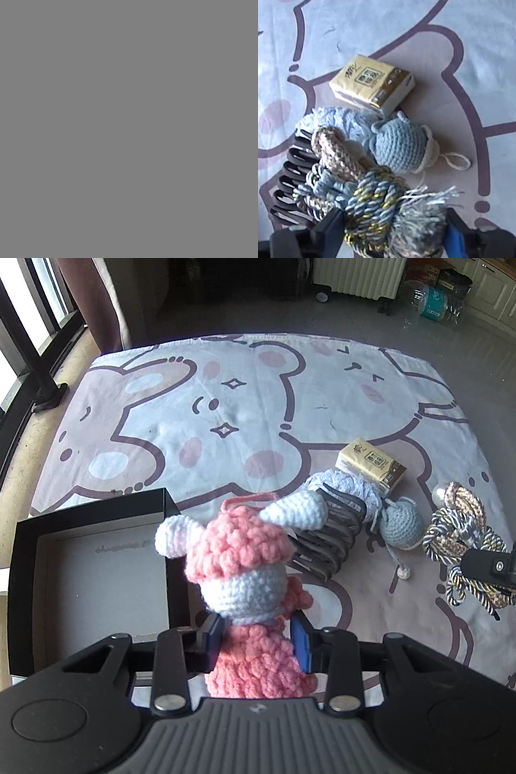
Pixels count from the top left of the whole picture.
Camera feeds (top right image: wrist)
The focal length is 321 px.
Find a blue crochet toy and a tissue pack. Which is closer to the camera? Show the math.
Blue crochet toy: pixel (401, 143), depth ≈ 27.0 cm
Tissue pack: pixel (373, 85), depth ≈ 31.6 cm
Compare the depths: 27.0 < 31.6
Closer to the camera: blue crochet toy
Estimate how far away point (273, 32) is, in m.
0.43
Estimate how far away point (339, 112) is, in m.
0.30
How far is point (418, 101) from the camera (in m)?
0.34
